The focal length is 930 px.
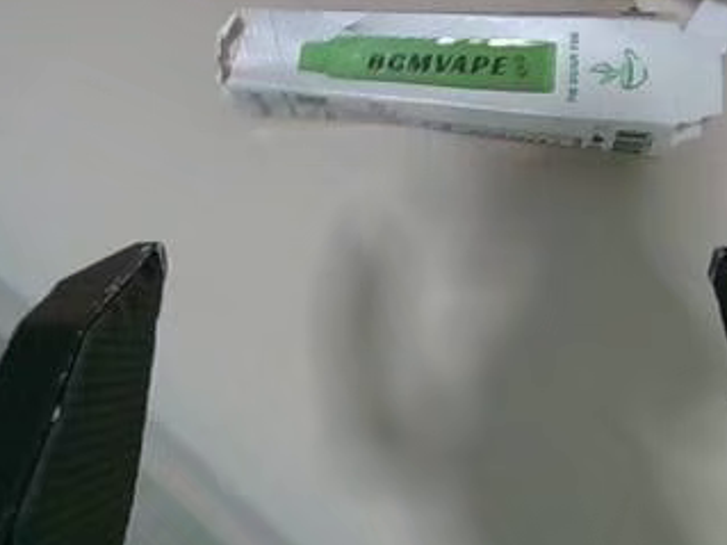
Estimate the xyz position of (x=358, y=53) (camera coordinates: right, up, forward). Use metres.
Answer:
(-0.001, 0.059, 0.242)

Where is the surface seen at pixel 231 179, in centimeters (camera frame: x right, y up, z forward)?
(-3.7, 2.7, 25.9)

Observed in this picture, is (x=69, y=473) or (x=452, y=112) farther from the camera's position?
(x=452, y=112)

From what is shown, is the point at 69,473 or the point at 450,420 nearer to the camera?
the point at 69,473

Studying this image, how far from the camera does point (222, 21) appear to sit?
27.0 cm

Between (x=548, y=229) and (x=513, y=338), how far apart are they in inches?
1.18

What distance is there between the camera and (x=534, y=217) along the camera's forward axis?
0.24 m

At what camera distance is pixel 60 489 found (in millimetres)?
78

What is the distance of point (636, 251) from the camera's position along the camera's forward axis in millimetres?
234

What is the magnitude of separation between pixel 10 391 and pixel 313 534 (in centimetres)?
16.1

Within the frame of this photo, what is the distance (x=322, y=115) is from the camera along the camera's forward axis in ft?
0.84

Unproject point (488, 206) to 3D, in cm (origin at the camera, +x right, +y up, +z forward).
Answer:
(3.3, 1.8, 24.4)

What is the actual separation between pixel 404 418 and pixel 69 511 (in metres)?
0.16

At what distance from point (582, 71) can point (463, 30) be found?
0.106 ft

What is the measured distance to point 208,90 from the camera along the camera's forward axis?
0.27 m

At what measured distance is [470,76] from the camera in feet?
0.77

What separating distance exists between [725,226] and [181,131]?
151 millimetres

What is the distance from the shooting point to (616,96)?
22.3 cm

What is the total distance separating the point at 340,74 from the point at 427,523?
0.12 m

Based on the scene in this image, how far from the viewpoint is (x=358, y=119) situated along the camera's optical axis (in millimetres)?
255
